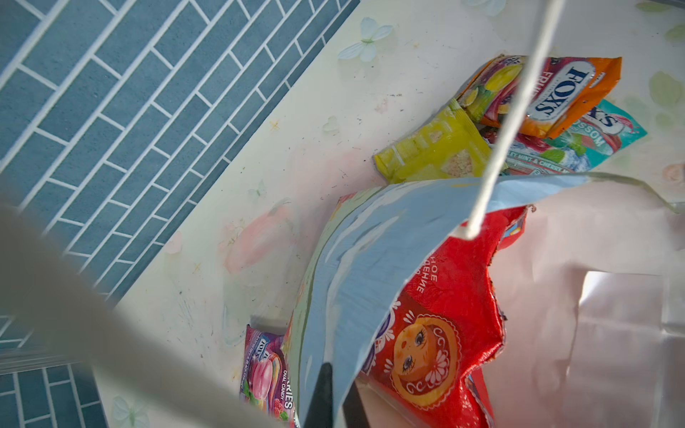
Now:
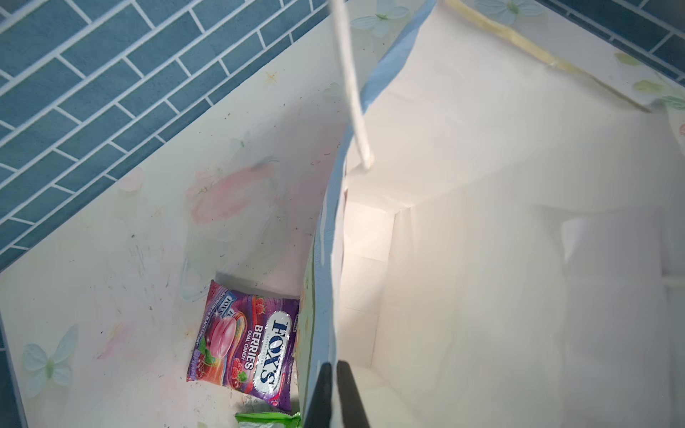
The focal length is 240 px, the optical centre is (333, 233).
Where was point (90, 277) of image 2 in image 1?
[152, 333]
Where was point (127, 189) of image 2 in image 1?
[171, 251]
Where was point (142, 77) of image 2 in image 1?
[169, 157]
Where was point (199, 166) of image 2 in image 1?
[225, 220]
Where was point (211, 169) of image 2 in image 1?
[235, 221]
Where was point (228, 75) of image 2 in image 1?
[238, 133]
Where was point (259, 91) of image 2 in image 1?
[266, 141]
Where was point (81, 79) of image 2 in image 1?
[123, 174]
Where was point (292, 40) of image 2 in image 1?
[289, 85]
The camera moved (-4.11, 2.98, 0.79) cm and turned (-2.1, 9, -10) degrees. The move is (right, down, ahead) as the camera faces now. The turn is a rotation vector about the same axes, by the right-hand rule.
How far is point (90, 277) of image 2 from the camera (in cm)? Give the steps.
Match in image 1: (152, 333)
Lens distortion: small, but non-square pixels can throw off triangulation
Depth ≈ 43.7 cm
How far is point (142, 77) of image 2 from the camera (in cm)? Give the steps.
Match in image 1: (169, 157)
Lens distortion: small, but non-square pixels can throw off triangulation
Depth ≈ 41.1 cm
